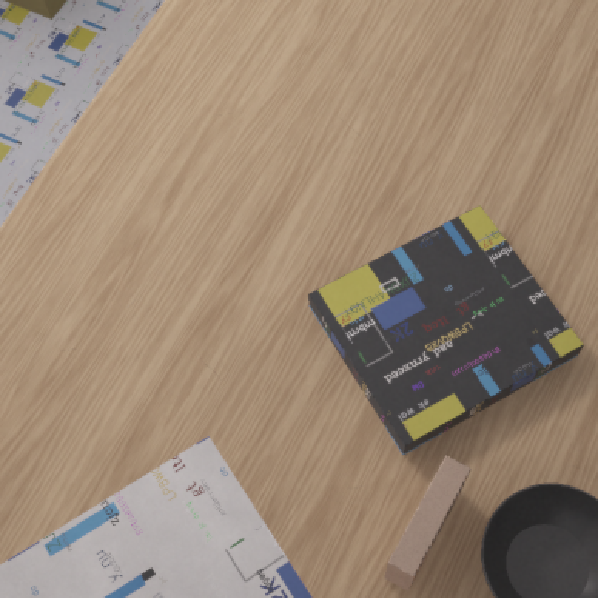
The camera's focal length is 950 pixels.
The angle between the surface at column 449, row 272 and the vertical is 90 degrees.
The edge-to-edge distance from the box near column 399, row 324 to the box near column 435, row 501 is 1.2 inches.
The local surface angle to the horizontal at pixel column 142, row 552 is 0 degrees.
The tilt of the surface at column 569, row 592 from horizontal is 2 degrees.
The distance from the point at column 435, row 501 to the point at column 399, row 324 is 6.4 inches.
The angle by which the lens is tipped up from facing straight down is 26 degrees.
